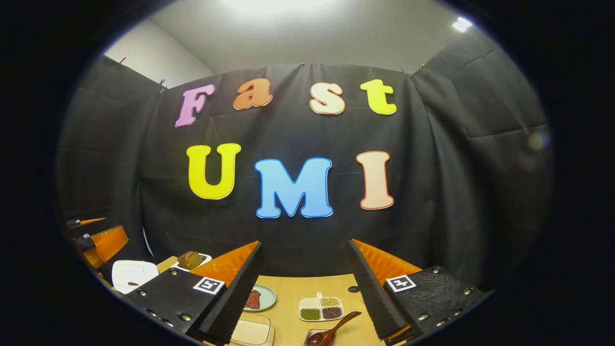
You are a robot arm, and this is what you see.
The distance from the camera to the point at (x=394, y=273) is 7.7 cm.
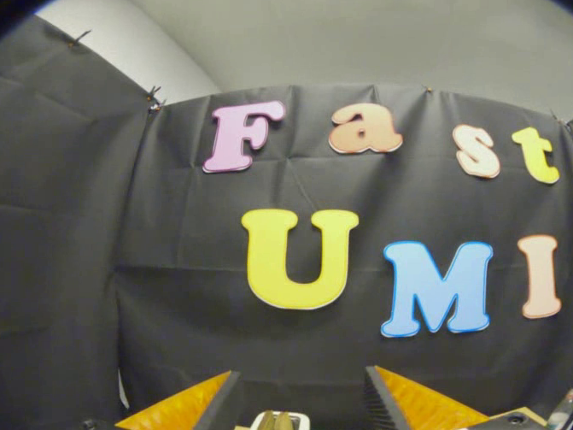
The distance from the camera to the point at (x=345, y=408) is 52.4 cm.
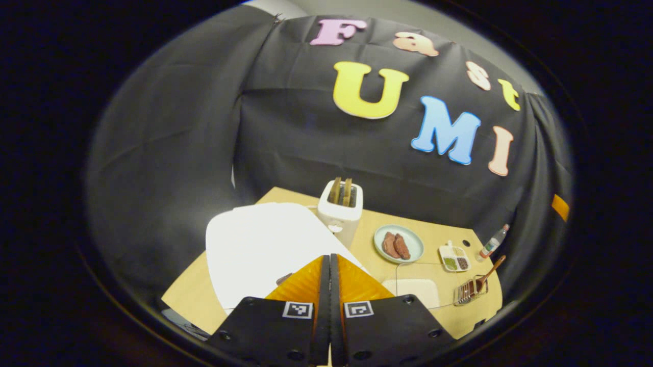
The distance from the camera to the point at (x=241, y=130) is 78.9 cm.
